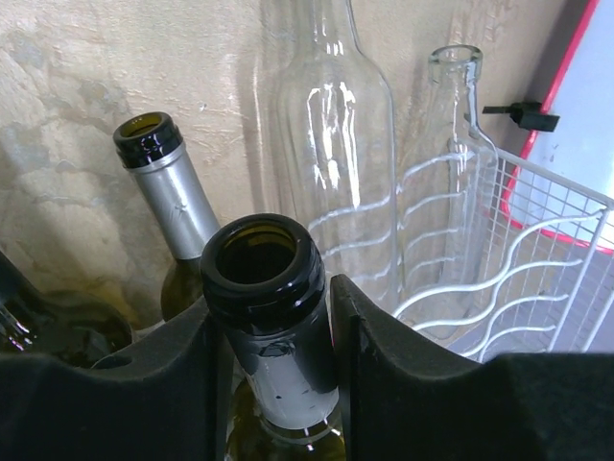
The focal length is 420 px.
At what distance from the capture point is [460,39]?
299 mm

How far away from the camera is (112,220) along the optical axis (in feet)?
0.761

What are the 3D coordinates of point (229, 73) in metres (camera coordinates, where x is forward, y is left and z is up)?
(0.224, 0.042, 0.085)

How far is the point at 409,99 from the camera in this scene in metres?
0.303

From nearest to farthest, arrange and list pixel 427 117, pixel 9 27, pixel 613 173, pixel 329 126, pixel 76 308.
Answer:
pixel 9 27 → pixel 76 308 → pixel 329 126 → pixel 427 117 → pixel 613 173

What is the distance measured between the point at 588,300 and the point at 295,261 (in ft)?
0.989

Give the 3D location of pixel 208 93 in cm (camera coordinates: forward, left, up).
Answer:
(22.4, 5.3, 7.4)

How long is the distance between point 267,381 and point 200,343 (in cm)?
3.5

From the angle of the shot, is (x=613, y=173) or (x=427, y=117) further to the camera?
(x=613, y=173)

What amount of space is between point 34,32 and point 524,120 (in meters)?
0.330

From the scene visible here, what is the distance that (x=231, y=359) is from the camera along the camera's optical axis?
0.118m

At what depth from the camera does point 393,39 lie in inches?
10.59

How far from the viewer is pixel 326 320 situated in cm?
11.6

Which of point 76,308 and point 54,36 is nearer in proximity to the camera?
point 54,36

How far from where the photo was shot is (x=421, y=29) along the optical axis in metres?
0.276

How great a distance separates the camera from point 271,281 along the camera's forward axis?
0.097m

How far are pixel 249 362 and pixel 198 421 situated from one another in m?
0.034

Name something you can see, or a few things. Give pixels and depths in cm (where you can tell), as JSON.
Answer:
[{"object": "dark bottle", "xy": [263, 264], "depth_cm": 11.8}, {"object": "foil-necked bottle", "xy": [166, 192], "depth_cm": 18.6}, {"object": "clear bottle", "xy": [336, 144]}]
